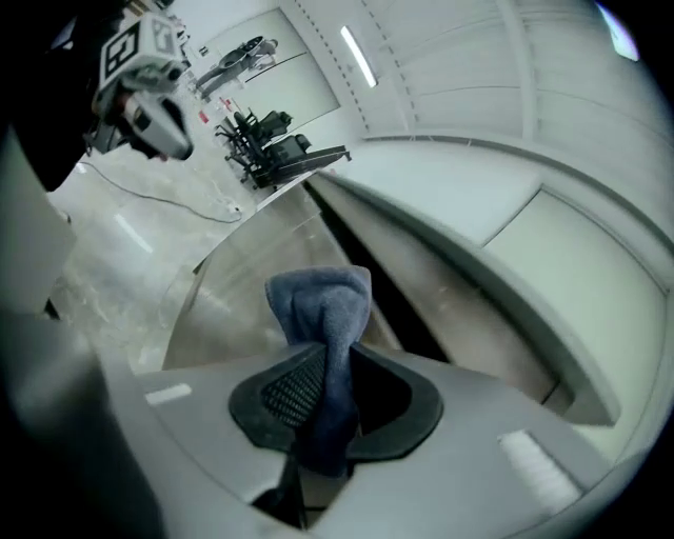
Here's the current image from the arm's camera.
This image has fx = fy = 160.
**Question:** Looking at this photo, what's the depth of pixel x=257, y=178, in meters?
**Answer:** 2.270 meters

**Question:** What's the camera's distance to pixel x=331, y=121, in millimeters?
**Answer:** 2976 millimeters

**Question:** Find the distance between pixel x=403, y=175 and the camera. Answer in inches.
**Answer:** 55.0 inches

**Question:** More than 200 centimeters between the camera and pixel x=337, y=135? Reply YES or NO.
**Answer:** YES

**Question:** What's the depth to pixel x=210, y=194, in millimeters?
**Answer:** 994 millimeters

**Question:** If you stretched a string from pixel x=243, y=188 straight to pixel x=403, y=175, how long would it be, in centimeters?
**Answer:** 189.4 centimeters

